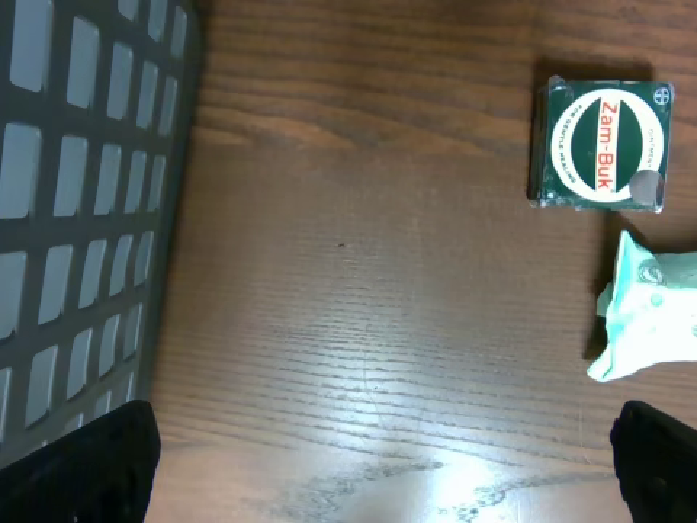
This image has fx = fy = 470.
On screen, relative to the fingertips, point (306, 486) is lower.
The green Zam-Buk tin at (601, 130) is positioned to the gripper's right.
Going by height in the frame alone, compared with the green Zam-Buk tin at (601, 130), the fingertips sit lower.
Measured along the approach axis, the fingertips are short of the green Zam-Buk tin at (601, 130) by 6.6 inches.
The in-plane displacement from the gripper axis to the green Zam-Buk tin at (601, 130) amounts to 4.3 inches right and 1.1 inches up.
